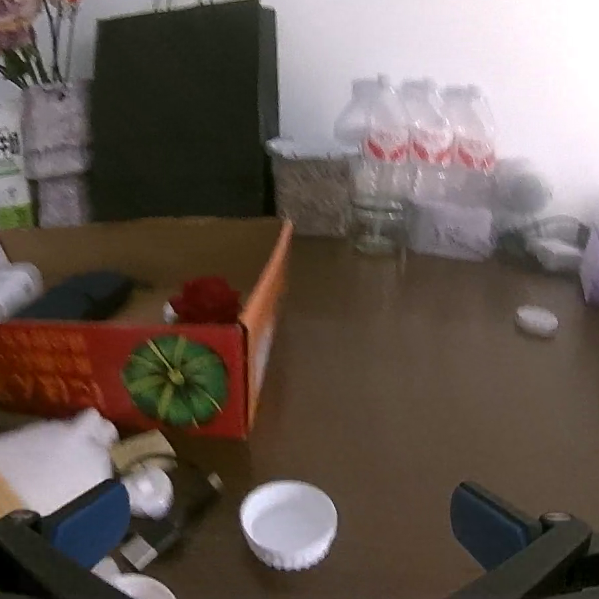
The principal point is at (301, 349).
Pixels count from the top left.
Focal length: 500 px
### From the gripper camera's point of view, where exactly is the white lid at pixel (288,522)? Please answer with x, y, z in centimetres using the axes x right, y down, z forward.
(-0.1, 6.9, 21.3)

